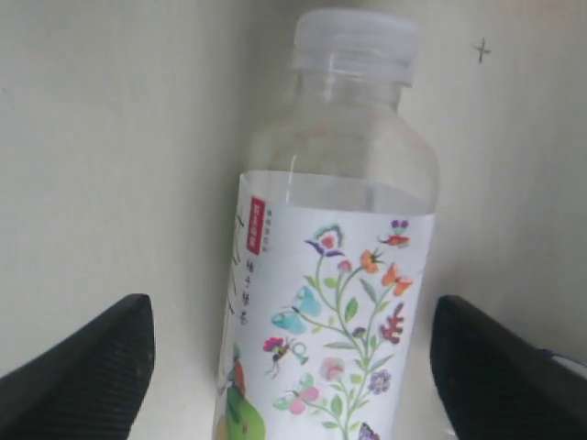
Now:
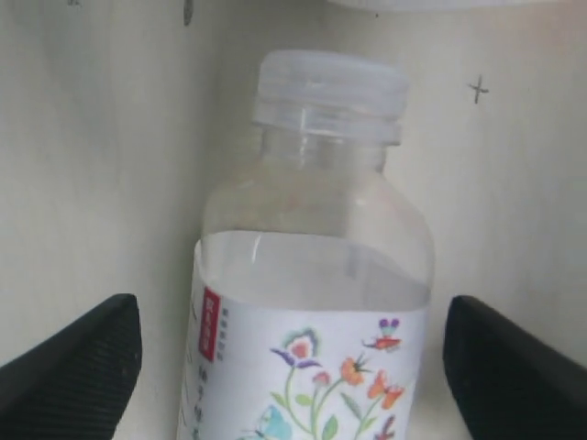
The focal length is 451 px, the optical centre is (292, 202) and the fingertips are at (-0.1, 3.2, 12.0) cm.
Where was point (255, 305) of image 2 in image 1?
[294, 205]
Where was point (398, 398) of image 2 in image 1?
[407, 288]
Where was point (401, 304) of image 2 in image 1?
[409, 211]
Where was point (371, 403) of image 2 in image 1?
[385, 290]
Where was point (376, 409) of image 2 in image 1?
[388, 295]
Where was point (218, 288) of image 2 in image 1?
[263, 195]
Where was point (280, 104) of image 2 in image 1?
[313, 52]
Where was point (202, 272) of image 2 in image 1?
[248, 188]
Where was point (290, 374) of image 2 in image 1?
[320, 261]
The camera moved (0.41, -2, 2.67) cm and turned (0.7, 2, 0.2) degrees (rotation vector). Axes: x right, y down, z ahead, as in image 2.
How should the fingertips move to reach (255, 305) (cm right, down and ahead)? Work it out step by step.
Same point in image 1: (294, 205)
Lens distortion: small
With the camera's turn undone = (294, 205) rotated by (-0.7, -2, -0.2) degrees = (278, 211)
Shift in y = 211 - 305 = -94 px
Pixels from centre = 211 - 202 = 9 px
Depth = (focal length · move down - pixels from centre · move ahead) / shift = (451 · (-2) - 9 · 2.67) / (-94) = (-902 - 24.03) / (-94) = -926.03 / (-94) = 9.9 cm
Right of the camera = (x - centre x) · depth / focal length = (255 - 292) · 9.9 / 451 = -0.8 cm
Down from the camera = (y - centre y) · depth / focal length = (305 - 202) · 9.9 / 451 = 2.3 cm
From the fingertips = (right, down, depth) - fingertips = (-0.8, 2.3, 9.9) - (-0.1, 3.2, 12.0) = (-0.7, -0.9, -2.1) cm
Between the fingers? maybe
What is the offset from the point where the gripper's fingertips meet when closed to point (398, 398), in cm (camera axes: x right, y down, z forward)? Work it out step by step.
Same point in image 1: (407, 288)
Lens distortion: small
With the camera's turn undone = (407, 288) rotated by (-0.7, -2, -0.2) degrees = (391, 293)
Shift in y = 293 - 398 = -105 px
Pixels from centre = 293 - 202 = 91 px
Depth = (focal length · move down - pixels from centre · move ahead) / shift = (451 · (-2) - 91 · 2.67) / (-105) = (-902 - 242.97) / (-105) = -1144.97 / (-105) = 10.9 cm
Right of the camera = (x - centre x) · depth / focal length = (398 - 292) · 10.9 / 451 = 2.6 cm
Down from the camera = (y - centre y) · depth / focal length = (398 - 202) · 10.9 / 451 = 4.7 cm
From the fingertips = (right, down, depth) - fingertips = (2.6, 4.7, 10.9) - (-0.1, 3.2, 12.0) = (2.7, 1.5, -1.1) cm
Between the fingers? maybe
